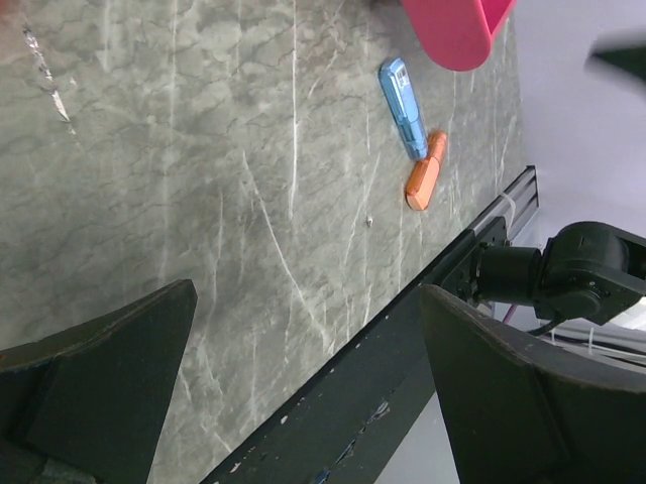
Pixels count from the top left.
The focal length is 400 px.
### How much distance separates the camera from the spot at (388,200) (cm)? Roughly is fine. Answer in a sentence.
Along the camera's viewing axis, the spot at (388,200) is 32 cm out.

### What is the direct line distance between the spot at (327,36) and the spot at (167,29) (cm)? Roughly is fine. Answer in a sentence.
Taking depth into account, the spot at (327,36) and the spot at (167,29) are 12 cm apart.

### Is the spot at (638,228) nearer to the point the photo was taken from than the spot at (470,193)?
No.

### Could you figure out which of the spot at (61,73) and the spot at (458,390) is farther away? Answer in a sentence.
Between the spot at (61,73) and the spot at (458,390), the one lying at greater depth is the spot at (61,73).

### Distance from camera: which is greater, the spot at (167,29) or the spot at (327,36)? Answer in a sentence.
Between the spot at (167,29) and the spot at (327,36), the greater distance from the camera belongs to the spot at (327,36).

